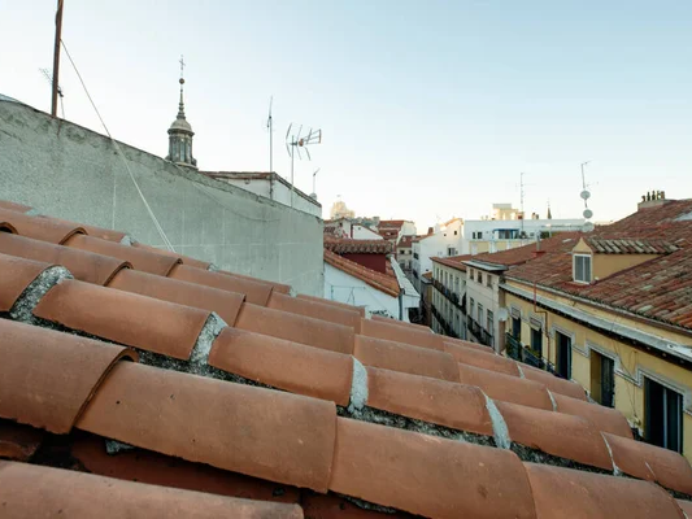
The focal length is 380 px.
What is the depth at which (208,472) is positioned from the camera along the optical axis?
106 centimetres

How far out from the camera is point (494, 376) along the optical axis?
2.31 meters

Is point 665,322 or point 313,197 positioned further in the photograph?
point 313,197

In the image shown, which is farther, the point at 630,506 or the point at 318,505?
the point at 630,506

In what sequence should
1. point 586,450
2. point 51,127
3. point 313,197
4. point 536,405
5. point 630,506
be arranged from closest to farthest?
1. point 630,506
2. point 586,450
3. point 536,405
4. point 51,127
5. point 313,197

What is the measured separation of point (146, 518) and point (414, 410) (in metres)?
1.03

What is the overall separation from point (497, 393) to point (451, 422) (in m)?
0.80

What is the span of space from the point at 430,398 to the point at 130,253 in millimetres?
1886

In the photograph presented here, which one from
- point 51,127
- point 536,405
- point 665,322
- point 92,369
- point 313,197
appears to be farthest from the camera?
point 313,197

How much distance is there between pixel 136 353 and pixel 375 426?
0.85m

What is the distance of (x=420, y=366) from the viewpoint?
2.05m

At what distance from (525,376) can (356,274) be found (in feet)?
29.8

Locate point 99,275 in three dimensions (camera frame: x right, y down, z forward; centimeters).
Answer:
(-114, 8, 180)

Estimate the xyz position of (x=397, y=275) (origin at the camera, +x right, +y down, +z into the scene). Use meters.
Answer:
(2.25, 0.70, 16.56)

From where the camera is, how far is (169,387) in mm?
1109

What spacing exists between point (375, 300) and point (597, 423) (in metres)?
8.95

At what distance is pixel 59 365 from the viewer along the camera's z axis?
1.05 meters

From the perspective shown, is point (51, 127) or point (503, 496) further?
point (51, 127)

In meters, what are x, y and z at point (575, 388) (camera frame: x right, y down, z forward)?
(1.83, 1.03, 3.05)

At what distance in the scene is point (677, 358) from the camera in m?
6.27

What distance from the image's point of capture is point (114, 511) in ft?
2.33

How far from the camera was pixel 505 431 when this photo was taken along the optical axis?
1606 millimetres

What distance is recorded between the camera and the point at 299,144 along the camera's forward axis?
1273 centimetres
